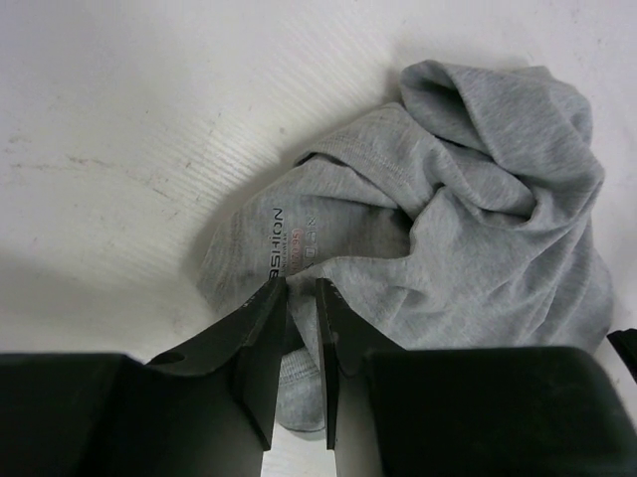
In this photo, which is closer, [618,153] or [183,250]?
[183,250]

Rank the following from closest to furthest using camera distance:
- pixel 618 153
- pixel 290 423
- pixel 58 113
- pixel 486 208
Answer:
pixel 58 113, pixel 290 423, pixel 486 208, pixel 618 153

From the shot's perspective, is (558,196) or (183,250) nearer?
(183,250)

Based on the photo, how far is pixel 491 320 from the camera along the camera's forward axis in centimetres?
24.5

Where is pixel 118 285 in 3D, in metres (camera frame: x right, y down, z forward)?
(-0.076, 0.016, 0.152)

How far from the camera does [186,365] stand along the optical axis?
70 mm

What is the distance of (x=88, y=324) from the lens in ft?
0.486

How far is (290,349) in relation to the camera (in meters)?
0.165

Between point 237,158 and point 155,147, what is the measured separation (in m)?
0.034

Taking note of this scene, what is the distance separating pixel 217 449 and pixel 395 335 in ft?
0.505

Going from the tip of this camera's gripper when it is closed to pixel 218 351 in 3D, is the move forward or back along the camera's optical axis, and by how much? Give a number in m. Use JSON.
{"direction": "back", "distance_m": 0.070}

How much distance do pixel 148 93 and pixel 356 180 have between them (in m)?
0.090

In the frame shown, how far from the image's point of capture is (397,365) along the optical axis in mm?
33

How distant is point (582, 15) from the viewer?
294 mm

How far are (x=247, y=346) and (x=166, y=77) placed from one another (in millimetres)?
121

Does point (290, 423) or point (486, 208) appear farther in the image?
point (486, 208)

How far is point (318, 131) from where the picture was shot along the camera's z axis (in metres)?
0.189

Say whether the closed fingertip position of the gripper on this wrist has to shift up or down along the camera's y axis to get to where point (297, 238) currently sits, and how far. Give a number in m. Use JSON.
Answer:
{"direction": "up", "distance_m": 0.019}

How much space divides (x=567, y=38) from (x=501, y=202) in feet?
0.607

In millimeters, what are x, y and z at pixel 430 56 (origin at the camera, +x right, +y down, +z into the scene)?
(68, -108, 220)

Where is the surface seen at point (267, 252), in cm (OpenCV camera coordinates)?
(-1.7, 0.3, 15.3)

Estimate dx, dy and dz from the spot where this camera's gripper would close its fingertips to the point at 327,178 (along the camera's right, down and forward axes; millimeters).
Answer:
(12, -43, 9)

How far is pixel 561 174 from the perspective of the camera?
0.197 m

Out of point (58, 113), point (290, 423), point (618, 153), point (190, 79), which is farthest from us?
point (618, 153)

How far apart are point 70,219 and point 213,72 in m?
0.081

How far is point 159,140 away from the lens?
15.4 cm

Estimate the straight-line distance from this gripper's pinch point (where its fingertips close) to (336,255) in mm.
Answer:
31
